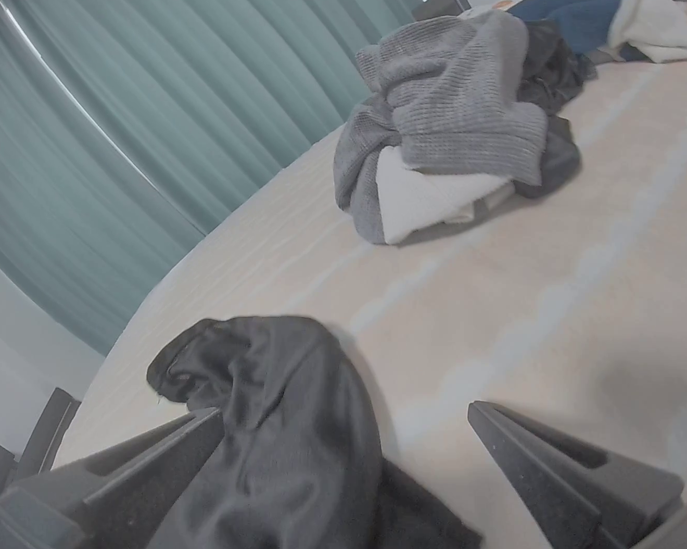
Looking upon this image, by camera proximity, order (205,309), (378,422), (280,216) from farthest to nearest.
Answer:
(280,216) > (205,309) > (378,422)

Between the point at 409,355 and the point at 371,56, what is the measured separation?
0.862 ft

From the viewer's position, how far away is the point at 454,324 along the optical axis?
0.429 ft

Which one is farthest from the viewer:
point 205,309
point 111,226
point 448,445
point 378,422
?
point 111,226

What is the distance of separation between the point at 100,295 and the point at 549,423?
2313 mm

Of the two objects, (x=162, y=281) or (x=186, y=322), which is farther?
(x=162, y=281)

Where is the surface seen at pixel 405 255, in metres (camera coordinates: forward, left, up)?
(0.192, -0.045, 0.014)

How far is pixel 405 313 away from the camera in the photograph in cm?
15.5

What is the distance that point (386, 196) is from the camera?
195 mm

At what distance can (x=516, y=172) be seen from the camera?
127 mm

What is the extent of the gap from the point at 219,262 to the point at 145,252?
4.256 feet

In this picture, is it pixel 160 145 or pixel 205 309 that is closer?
pixel 205 309

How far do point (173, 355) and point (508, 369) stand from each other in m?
0.26

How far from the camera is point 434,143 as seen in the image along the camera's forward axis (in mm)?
144

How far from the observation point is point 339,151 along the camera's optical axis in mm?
280

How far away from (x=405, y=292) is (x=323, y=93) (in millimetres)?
1339

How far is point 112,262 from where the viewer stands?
55.47 inches

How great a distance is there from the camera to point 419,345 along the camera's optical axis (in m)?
0.14

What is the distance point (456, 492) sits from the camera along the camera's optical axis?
0.08 meters

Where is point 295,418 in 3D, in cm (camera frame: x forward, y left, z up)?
(13.0, 2.5, -7.6)

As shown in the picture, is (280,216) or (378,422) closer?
(378,422)

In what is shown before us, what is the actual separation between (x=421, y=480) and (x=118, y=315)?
230.4 centimetres

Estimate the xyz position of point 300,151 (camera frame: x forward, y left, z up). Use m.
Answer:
(1.294, 0.217, 0.630)
